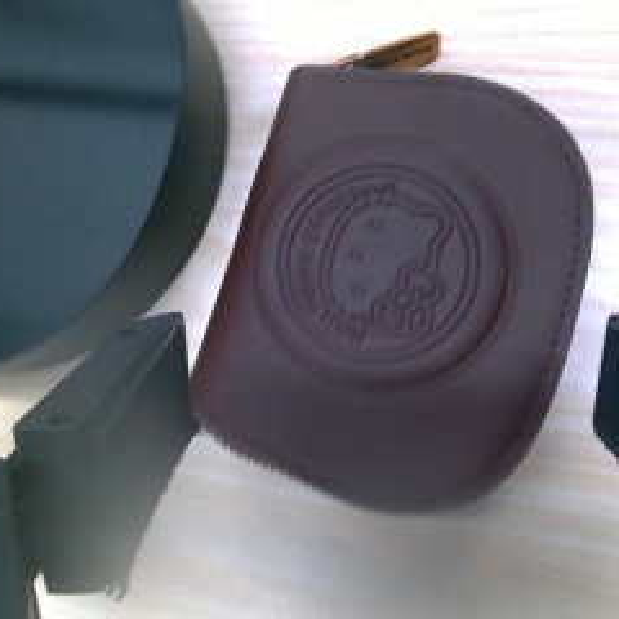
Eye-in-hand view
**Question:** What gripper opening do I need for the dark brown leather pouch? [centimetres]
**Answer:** 8 cm.

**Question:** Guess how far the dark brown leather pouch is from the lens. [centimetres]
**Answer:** 13 cm.

